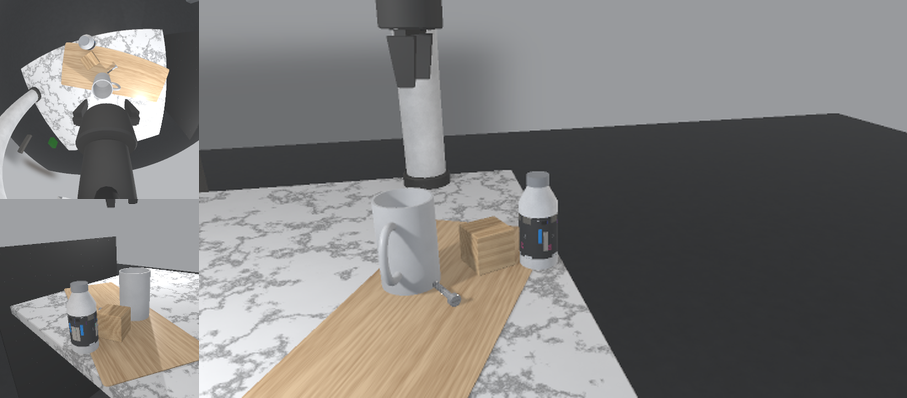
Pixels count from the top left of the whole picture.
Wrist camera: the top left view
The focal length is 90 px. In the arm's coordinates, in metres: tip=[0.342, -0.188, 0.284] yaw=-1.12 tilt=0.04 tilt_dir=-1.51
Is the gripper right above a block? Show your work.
Block: pixel (90, 60)
Where the gripper would land: (104, 74)
Gap right in the picture ≈ -0.053 m
Gap up in the picture ≈ 0.065 m
Picture right, in the arm's axes = (cos(yaw), sin(yaw)) = (cos(-1.12), sin(-1.12)) = (0.436, -0.900)
Picture up, in the arm's axes = (-sin(yaw), cos(yaw)) = (0.900, 0.436)
Move = gap right · picture right + gap up · picture up = -0.053 · (0.436, -0.900) + 0.065 · (0.900, 0.436) = (0.035, 0.076) m
Goal = tip + move = (0.342, -0.188) + (0.035, 0.076) = (0.377, -0.112) m
Distance to move = √(0.035² + 0.076²) = 0.084 m
Lined up (within 0.02 m)? 0.084 ≥ 0.02, so no
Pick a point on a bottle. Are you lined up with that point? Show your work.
Bottle: pixel (85, 41)
Where the gripper would land: (104, 74)
Gap right in the picture ≈ -0.055 m
Gap up in the picture ≈ 0.129 m
Picture right, in the arm's axes = (cos(yaw), sin(yaw)) = (cos(-1.12), sin(-1.12)) = (0.436, -0.900)
Picture up, in the arm's axes = (-sin(yaw), cos(yaw)) = (0.900, 0.436)
Move = gap right · picture right + gap up · picture up = -0.055 · (0.436, -0.900) + 0.129 · (0.900, 0.436) = (0.092, 0.106) m
Goal = tip + move = (0.342, -0.188) + (0.092, 0.106) = (0.434, -0.082) m
Distance to move = √(0.092² + 0.106²) = 0.140 m
Lined up (within 0.02 m)? 0.140 ≥ 0.02, so no
